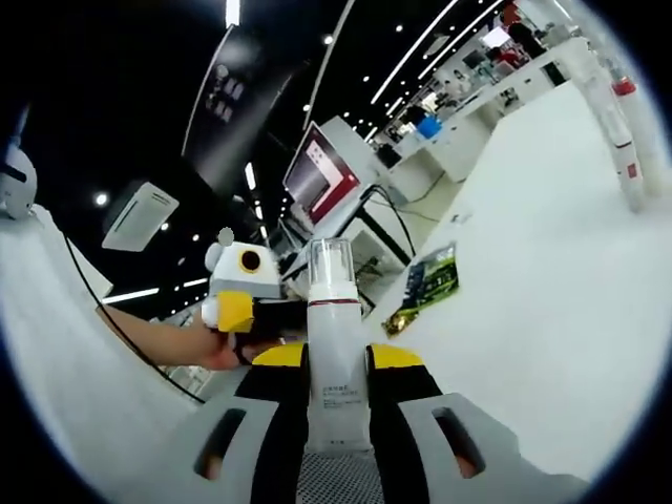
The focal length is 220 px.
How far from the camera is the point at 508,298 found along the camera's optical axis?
0.194 m

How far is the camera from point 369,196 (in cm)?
52.5

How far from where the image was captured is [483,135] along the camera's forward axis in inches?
78.09

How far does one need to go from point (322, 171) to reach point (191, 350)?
56.1 centimetres

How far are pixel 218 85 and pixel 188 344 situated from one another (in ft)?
2.376

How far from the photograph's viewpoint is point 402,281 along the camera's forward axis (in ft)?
1.438

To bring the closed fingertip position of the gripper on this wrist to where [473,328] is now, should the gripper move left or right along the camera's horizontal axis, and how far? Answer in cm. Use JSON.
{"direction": "right", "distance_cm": 14.5}

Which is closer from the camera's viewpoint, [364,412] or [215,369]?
[364,412]

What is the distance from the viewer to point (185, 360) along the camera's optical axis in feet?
0.711

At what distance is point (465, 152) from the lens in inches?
87.75

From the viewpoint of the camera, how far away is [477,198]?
1.419 feet

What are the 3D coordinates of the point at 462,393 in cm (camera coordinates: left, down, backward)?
(-12.0, 14.0, -15.5)

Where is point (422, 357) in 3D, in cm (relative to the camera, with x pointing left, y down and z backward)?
(-10.6, 13.8, -24.0)

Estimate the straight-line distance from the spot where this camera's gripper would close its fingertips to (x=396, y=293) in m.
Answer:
0.314

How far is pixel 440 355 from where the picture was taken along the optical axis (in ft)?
0.720

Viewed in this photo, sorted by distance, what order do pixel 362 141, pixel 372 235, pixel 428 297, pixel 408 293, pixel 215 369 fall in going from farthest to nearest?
pixel 362 141, pixel 372 235, pixel 408 293, pixel 428 297, pixel 215 369

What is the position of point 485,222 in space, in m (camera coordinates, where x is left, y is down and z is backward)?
(-0.273, -0.047, -0.343)

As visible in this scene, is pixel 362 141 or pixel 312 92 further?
pixel 362 141

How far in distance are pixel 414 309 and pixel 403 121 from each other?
559.7 centimetres

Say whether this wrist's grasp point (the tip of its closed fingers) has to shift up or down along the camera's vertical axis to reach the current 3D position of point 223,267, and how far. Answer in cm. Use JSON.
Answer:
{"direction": "up", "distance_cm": 3.5}

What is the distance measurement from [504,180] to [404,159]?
304.0 centimetres

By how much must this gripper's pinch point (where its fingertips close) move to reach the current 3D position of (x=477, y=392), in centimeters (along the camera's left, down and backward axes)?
(-11.8, 7.9, -1.5)

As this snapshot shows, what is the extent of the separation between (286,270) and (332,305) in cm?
59.7

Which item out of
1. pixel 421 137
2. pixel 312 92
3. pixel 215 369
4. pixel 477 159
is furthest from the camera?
pixel 312 92

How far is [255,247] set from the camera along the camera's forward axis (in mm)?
233

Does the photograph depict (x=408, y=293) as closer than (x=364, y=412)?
No
